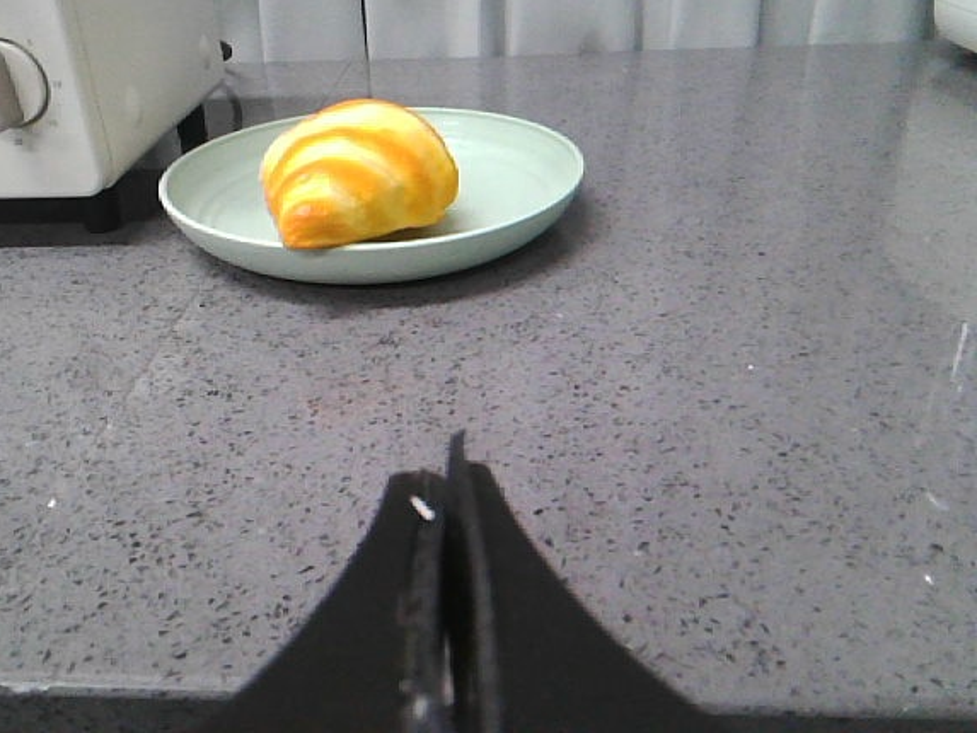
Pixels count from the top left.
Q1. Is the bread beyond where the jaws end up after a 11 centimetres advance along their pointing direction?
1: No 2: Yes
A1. 2

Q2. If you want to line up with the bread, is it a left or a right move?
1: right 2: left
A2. 2

